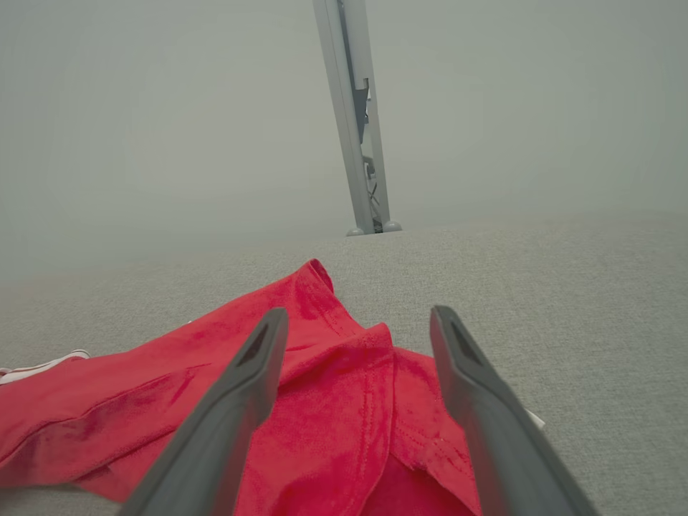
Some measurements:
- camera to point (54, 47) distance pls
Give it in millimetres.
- Approx. 599 millimetres
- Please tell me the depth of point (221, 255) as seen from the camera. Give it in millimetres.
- Approx. 443 millimetres
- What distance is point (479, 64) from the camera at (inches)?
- Approx. 22.2 inches
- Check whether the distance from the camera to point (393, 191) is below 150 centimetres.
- Yes
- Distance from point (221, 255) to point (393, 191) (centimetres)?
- Approx. 37.1 centimetres
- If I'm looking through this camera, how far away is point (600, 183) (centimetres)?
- Approx. 63.0 centimetres
